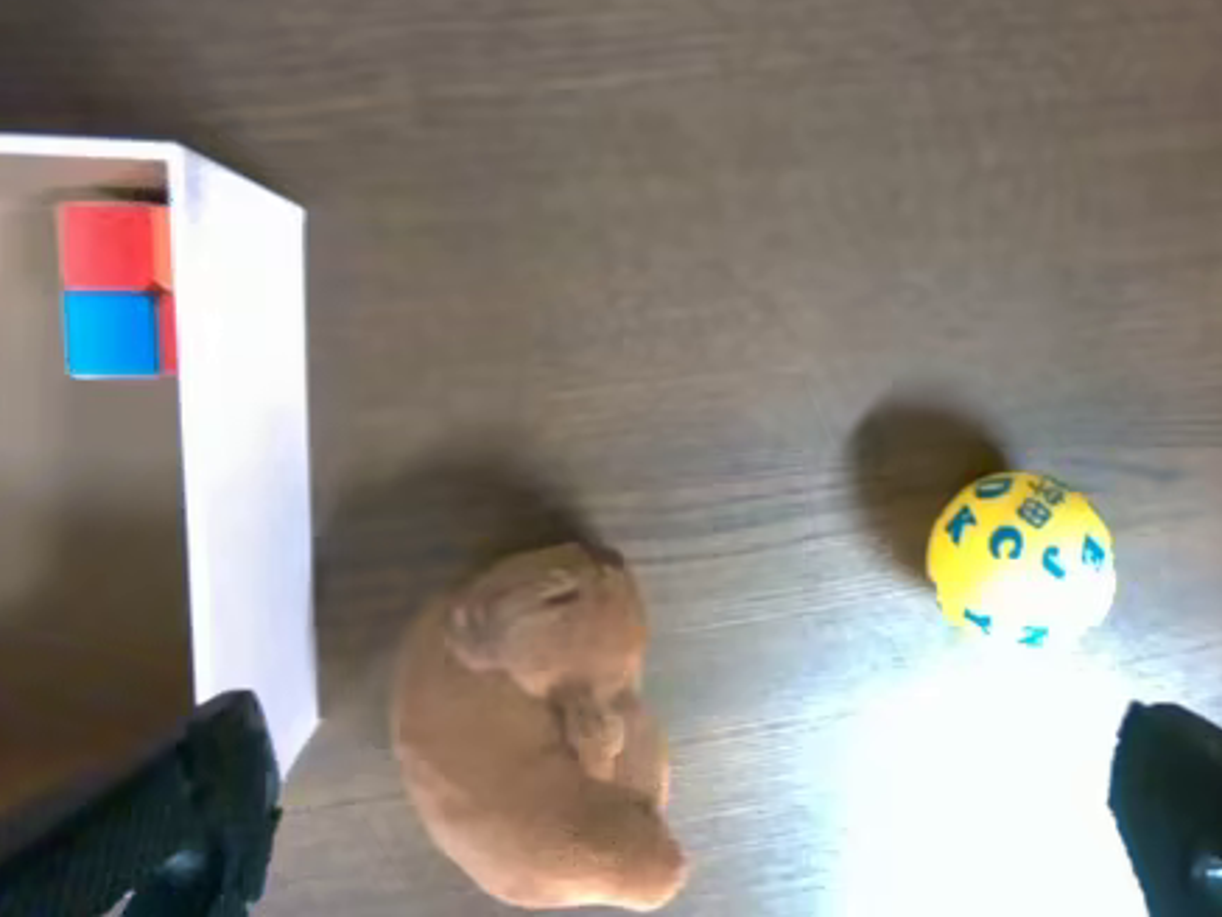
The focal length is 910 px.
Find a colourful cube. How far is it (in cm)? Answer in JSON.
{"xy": [113, 320], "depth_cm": 25.9}
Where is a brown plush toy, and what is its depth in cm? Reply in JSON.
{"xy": [529, 739], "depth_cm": 26.9}
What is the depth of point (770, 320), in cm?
34.3
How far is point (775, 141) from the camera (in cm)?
33.8
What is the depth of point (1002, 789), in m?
0.37
